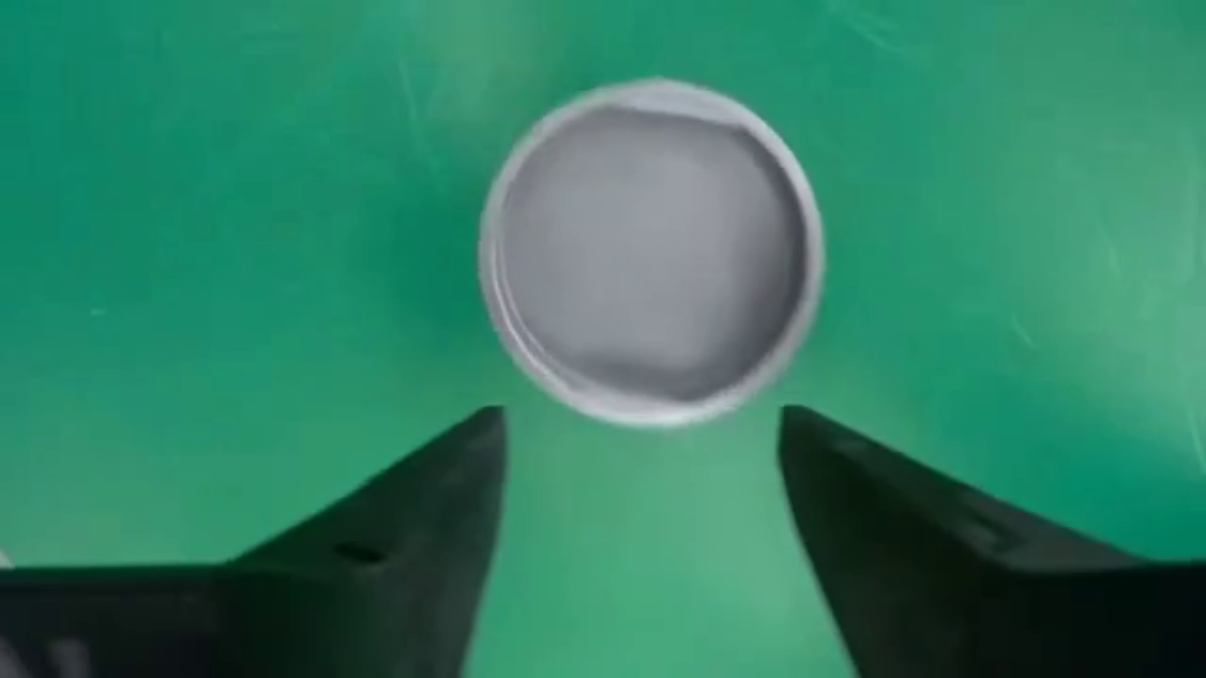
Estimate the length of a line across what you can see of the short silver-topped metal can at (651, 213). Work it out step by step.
Actual span ≈ 7.0 cm
Opposite edges: (651, 80), (651, 426)
Span in the image = 426 − 80 = 346 px
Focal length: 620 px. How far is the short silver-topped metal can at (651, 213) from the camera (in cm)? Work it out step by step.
Distance from the camera = focal length × actual span ÷ span in the image = 620 × 7.0 ÷ 346 = 12.5 cm
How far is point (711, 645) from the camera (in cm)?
18.0
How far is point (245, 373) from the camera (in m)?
0.159
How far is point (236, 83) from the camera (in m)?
0.139
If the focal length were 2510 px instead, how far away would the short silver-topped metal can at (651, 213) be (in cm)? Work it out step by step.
Distance from the camera = focal length × actual span ÷ span in the image = 2510 × 7.0 ÷ 346 = 50.8 cm
